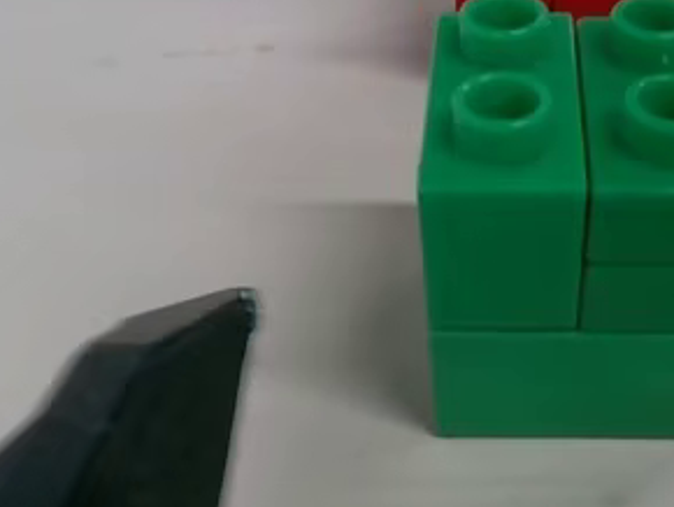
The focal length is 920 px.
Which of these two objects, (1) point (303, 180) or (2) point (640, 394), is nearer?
(2) point (640, 394)

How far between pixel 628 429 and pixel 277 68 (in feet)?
0.287

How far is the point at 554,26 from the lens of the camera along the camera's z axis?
9.8 centimetres

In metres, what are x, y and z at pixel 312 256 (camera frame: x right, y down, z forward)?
(-0.003, 0.001, 0.123)

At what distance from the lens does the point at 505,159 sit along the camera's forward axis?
8.4 cm

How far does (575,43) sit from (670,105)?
16 millimetres

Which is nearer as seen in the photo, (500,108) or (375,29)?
(500,108)

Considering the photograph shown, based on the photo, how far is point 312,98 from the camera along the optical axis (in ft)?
0.492

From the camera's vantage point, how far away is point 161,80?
15.6cm

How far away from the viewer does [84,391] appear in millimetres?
76

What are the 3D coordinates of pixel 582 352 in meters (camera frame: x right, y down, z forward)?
(0.026, 0.010, 0.093)

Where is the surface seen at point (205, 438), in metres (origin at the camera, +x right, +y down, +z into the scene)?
(-0.012, 0.018, 0.090)

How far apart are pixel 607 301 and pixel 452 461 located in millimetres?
26

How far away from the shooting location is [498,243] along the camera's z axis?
0.283ft

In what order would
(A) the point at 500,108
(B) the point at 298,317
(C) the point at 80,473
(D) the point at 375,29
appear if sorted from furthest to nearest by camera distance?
(D) the point at 375,29 → (B) the point at 298,317 → (A) the point at 500,108 → (C) the point at 80,473

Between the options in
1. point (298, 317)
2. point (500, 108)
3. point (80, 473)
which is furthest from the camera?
point (298, 317)

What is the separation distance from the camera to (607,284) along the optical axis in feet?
0.287

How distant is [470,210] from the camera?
3.28 inches

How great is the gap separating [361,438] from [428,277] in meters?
0.023

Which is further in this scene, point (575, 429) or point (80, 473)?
point (575, 429)

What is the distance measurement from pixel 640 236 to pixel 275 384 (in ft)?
0.155

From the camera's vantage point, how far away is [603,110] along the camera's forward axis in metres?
0.087
